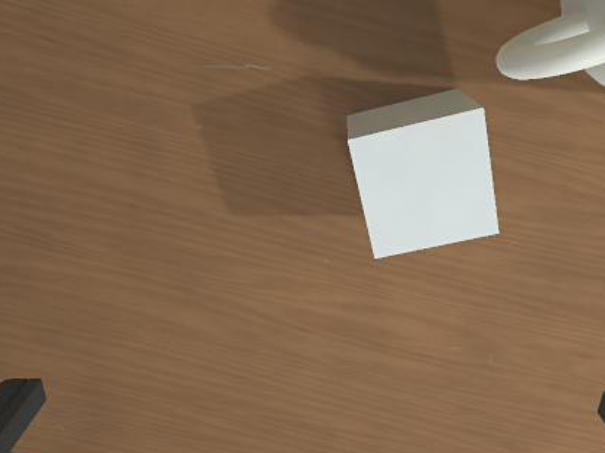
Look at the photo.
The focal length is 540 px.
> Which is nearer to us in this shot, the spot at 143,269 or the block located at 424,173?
the block located at 424,173
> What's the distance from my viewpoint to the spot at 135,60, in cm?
approx. 23.3 cm
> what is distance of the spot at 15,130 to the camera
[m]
approx. 0.249 m
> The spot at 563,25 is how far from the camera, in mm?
approx. 193 mm
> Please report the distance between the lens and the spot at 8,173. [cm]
approx. 25.7 cm
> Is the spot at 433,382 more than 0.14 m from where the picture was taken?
yes
